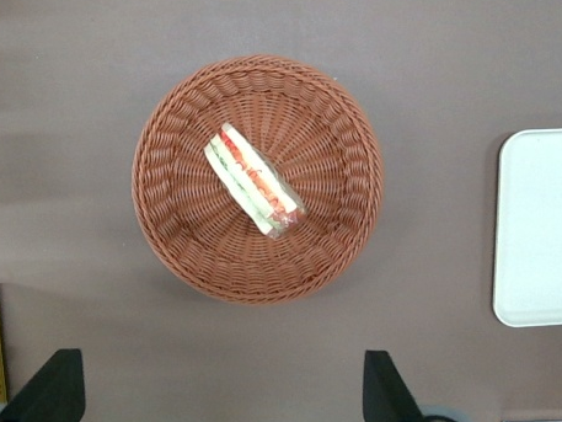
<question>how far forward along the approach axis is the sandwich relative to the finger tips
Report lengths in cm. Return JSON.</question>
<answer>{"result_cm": 35.7}</answer>
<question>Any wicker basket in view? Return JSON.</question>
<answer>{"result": true}</answer>
